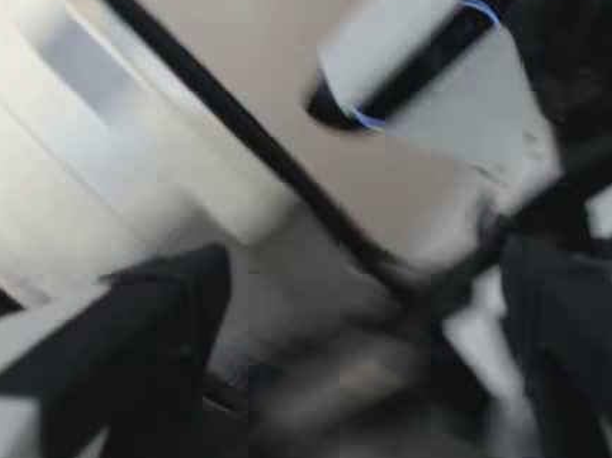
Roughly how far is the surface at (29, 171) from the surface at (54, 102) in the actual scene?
13.8cm
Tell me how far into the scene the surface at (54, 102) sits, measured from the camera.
166.1cm
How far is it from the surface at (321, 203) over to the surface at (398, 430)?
24.7cm
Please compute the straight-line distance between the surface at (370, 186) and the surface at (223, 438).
28.4cm
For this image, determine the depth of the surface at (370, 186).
86.4cm
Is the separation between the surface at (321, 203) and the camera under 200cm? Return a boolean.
true
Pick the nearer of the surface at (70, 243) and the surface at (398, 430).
the surface at (398, 430)
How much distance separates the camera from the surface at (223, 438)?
88.2cm
